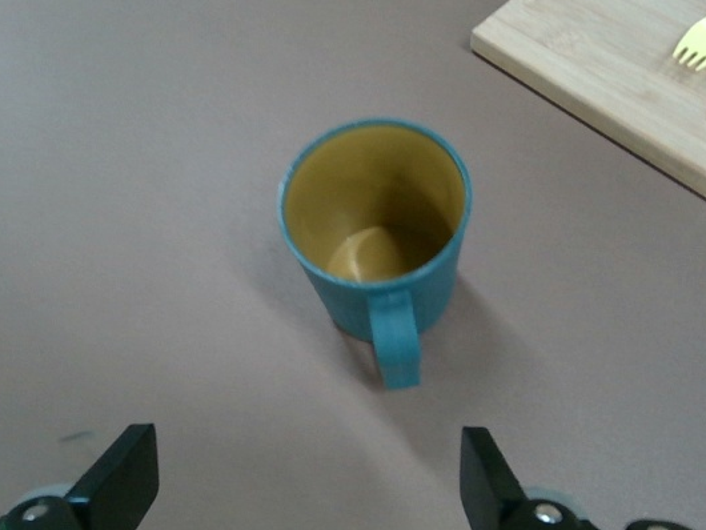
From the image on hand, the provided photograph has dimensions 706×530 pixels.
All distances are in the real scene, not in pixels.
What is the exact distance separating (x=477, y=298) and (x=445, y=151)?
10.2 cm

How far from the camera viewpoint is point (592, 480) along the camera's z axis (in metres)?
0.250

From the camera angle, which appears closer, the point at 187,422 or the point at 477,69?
the point at 187,422

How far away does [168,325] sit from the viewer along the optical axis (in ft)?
1.020

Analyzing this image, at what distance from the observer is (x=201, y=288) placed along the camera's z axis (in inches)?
12.55

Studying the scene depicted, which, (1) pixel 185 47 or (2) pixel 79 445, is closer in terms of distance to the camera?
(2) pixel 79 445

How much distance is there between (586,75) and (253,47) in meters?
0.244

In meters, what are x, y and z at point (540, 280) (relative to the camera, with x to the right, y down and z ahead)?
(0.106, 0.009, 0.295)

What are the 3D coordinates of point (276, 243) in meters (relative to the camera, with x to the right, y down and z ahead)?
(-0.049, -0.014, 0.326)

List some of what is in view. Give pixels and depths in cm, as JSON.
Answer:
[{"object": "cup", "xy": [376, 223], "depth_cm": 31.4}]

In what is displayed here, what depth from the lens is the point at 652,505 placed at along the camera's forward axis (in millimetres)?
243

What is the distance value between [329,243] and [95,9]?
33.8 centimetres

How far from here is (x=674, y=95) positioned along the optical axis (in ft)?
1.038

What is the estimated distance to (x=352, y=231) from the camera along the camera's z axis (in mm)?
313

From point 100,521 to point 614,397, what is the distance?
24.2 centimetres

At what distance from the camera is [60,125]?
39.3cm

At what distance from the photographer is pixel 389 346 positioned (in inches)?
8.17

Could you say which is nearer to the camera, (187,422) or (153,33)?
(187,422)
